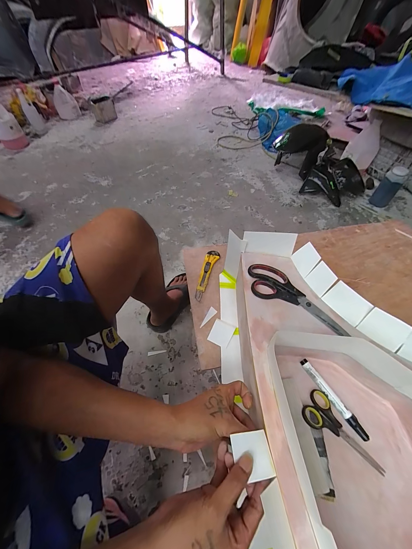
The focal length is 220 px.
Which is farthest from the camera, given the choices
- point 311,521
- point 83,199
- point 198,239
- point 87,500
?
point 83,199

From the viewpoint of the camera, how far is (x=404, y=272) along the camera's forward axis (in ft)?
2.06

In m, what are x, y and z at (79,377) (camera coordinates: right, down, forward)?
(-0.180, 0.146, 0.308)

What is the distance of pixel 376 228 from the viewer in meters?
0.73

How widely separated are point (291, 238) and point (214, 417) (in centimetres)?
35.3

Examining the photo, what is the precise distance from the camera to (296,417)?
36.4cm

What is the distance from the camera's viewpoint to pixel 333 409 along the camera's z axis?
37.7 cm

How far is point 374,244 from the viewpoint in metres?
0.69

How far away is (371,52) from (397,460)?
196.7 centimetres

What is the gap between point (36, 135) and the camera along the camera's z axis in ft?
5.58

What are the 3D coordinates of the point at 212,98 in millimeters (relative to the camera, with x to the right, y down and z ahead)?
(60, -1736, 2147)

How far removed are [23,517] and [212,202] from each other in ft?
3.85

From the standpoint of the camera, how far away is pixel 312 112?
182.5cm

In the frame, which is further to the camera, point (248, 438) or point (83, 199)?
point (83, 199)

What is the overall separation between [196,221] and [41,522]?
1.01 m

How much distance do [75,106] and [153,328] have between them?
6.763 feet

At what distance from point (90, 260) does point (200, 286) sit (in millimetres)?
316

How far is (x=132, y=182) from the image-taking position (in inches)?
53.54

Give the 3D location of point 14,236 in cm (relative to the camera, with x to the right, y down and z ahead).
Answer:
(-90.7, -18.0, 103.0)

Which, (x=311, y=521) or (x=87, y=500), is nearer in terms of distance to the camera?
(x=311, y=521)

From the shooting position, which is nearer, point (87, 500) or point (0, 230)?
point (87, 500)

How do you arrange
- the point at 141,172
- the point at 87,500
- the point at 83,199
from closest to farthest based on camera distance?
the point at 87,500, the point at 83,199, the point at 141,172

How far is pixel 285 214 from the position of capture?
114.2 centimetres
